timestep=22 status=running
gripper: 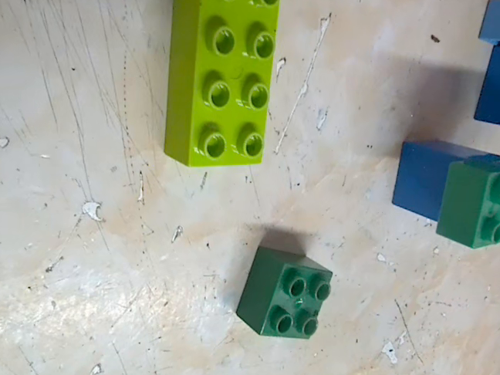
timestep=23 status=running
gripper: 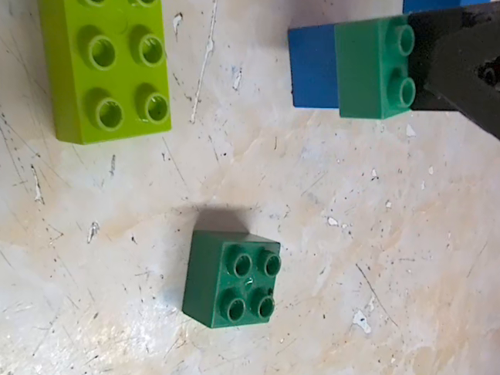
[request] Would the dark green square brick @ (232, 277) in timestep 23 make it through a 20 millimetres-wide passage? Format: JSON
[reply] {"value": false}
